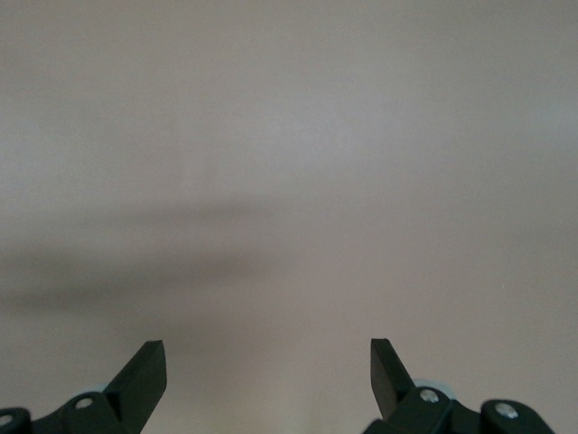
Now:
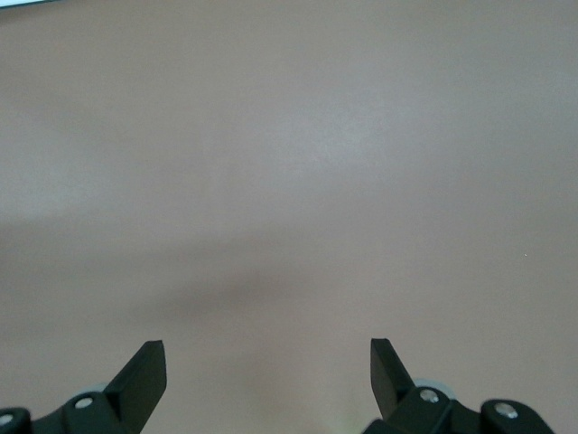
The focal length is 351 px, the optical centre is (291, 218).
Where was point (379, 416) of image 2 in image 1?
on the gripper
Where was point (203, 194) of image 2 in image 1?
[175, 193]
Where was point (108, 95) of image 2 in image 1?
[73, 68]
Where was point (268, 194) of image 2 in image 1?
[247, 200]
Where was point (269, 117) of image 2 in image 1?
[257, 115]
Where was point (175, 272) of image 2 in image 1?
[135, 275]
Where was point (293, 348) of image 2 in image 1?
[257, 366]
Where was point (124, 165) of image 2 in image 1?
[85, 151]
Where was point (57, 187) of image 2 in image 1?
[2, 167]
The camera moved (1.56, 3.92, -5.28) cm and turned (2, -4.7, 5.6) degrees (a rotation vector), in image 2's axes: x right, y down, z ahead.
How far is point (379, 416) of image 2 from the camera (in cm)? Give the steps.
Same point in image 1: it moves with the camera, so can't triangulate
Estimated depth ≈ 69.5 cm
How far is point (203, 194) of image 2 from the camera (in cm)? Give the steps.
Same point in image 1: (175, 193)
Lens distortion: small
Corrected for the turn = (175, 193) rotated by (-2, 4.7, -5.6) degrees = (205, 215)
Disparity in y = 215 - 194 = 21 px
Pixels from centre = 215 - 218 = -3 px
Depth = (focal length × move down - pixels from centre × move ahead) / disparity = (351 × 3.92 - (-3) × (-5.28)) / 21 = (1375.92 - 15.84) / 21 = 1360.08 / 21 = 64.8 cm
